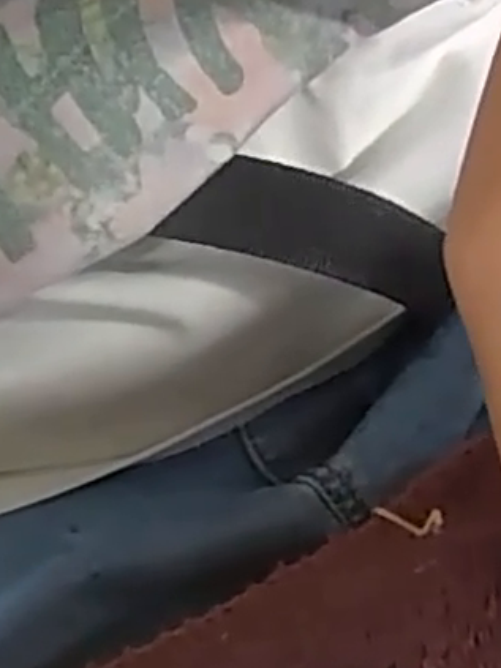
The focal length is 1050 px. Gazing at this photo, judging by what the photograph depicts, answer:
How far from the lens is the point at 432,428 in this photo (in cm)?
28.7

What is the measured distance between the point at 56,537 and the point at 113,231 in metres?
0.099

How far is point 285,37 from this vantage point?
26.4 centimetres

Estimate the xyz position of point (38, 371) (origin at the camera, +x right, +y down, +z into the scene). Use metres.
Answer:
(-0.056, 0.010, 0.275)

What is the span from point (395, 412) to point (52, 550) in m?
0.103

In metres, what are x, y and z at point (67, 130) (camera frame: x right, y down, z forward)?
(-0.040, -0.044, 0.233)

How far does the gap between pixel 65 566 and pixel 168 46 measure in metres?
0.139

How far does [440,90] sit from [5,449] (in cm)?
16.1

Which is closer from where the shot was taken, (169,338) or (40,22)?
(40,22)

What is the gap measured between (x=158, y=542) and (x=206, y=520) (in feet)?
0.047

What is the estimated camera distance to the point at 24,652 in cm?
28.6

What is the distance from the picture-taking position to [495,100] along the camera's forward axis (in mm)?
128

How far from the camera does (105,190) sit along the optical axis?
23.3 cm

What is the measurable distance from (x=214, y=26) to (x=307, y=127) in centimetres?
4.3

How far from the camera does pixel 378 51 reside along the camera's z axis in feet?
0.937

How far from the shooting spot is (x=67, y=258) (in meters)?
0.235

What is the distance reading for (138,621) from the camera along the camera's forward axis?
0.917ft

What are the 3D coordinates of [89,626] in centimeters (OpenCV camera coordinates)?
(-4.5, 8.1, 28.3)

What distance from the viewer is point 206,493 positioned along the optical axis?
11.38 inches
